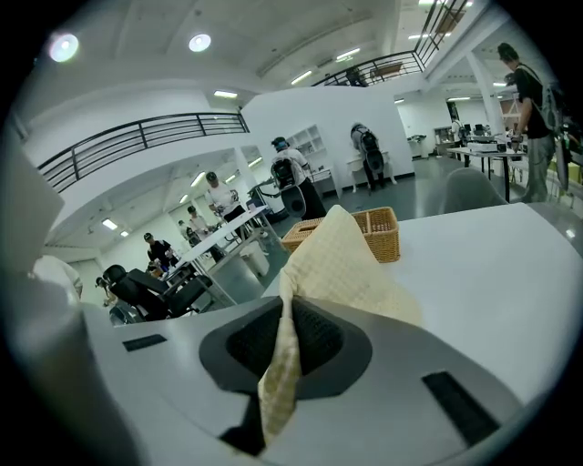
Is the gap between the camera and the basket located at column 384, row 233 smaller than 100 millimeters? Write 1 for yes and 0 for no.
0
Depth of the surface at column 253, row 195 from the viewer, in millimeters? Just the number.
3375
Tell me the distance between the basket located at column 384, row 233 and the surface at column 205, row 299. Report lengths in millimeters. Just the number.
2382
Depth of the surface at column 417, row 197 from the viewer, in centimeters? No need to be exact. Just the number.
178
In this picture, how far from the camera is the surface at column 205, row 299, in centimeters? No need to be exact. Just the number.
177
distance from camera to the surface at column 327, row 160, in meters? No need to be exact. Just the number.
3.27
